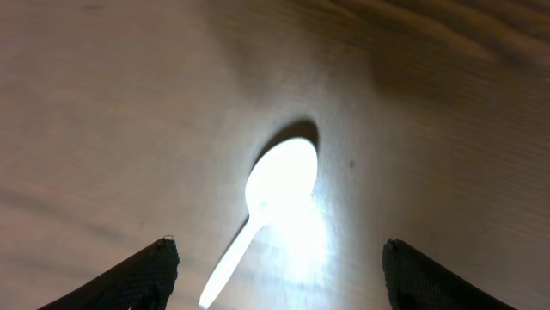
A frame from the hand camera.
forward gap from the jaw tips along the gripper's pointing direction to the white plastic spoon: 7.5 cm.
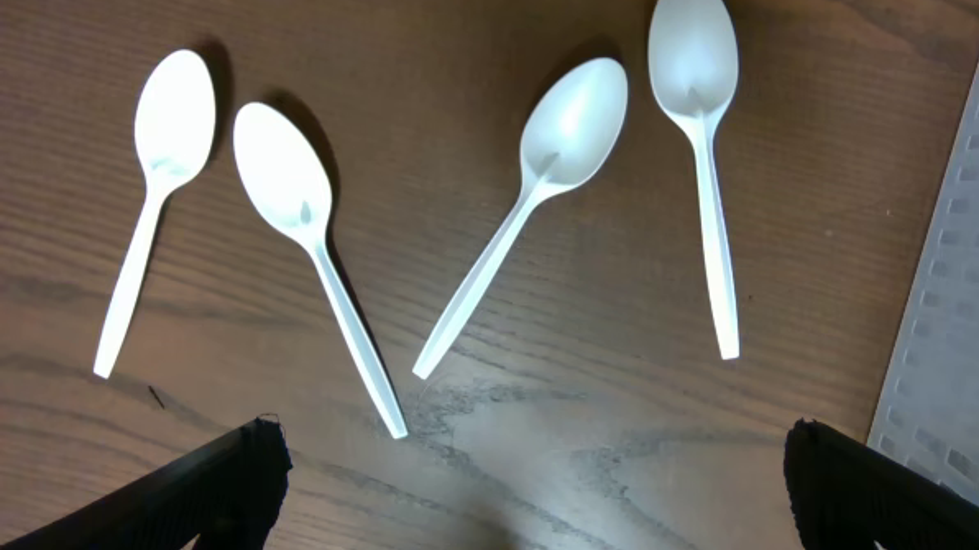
forward gap from the jaw tips along the gripper's pointing direction to the white plastic spoon located at (575,122): 16.1 cm.
